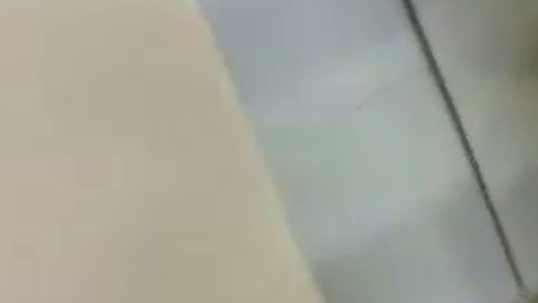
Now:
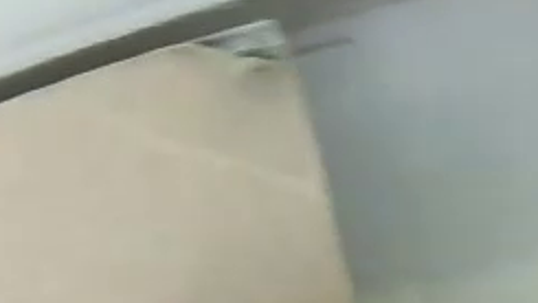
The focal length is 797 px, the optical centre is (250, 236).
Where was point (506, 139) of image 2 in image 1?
out of view
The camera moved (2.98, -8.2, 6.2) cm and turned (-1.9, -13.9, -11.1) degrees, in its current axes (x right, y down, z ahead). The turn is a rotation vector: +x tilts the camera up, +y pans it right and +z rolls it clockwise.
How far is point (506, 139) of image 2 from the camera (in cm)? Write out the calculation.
Match in image 1: out of view, so can't triangulate
Estimated depth ≈ 26.9 cm
